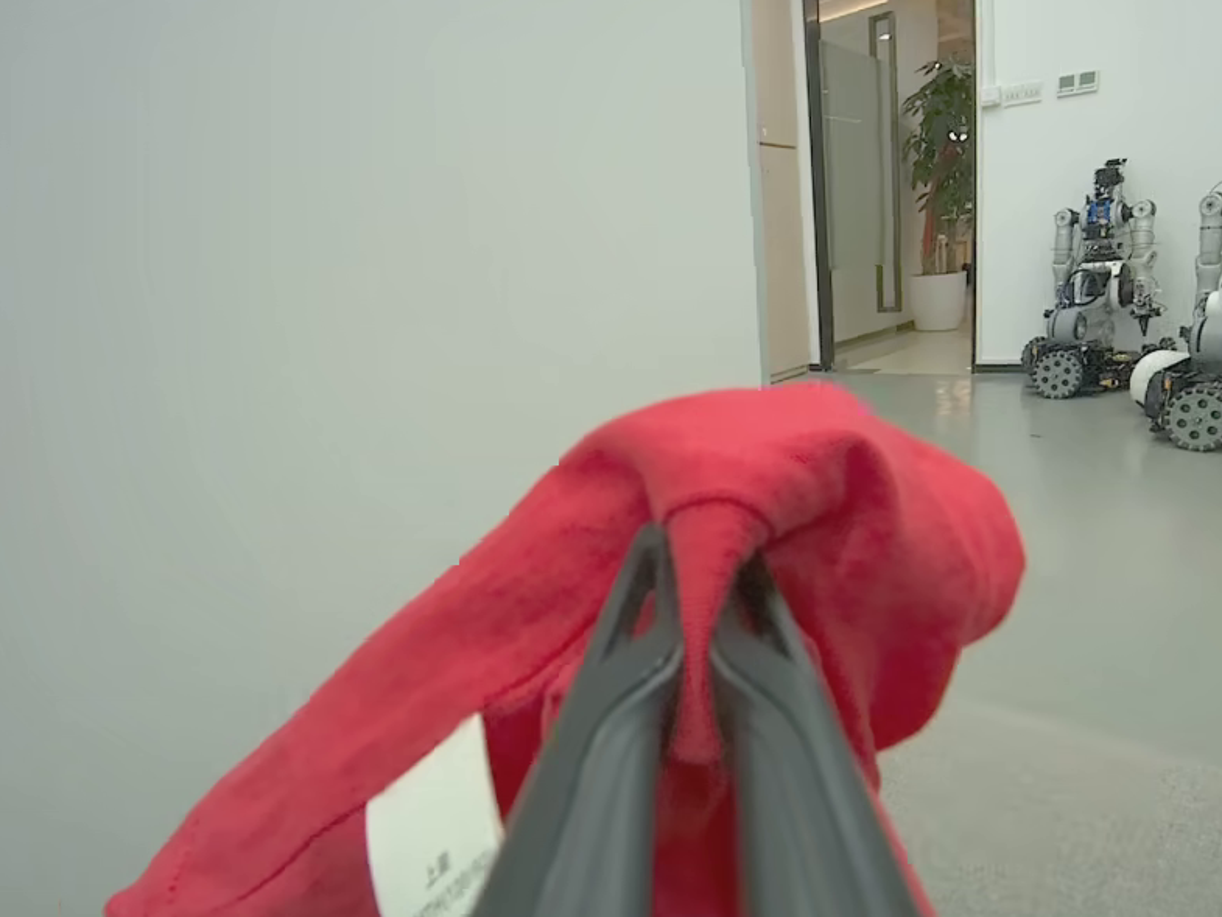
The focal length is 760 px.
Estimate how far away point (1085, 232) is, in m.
3.48
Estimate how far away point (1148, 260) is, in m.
3.35
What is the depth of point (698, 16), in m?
0.89
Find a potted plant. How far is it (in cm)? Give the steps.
Location: (939, 109)
Edges: (939, 59), (939, 329)
Apparent size = 329 - 59 = 270 px
Real size ~ 150.1 cm
Depth = focal length * real size / apparent size = 760 * 150.1 / 270 = 422.5 cm
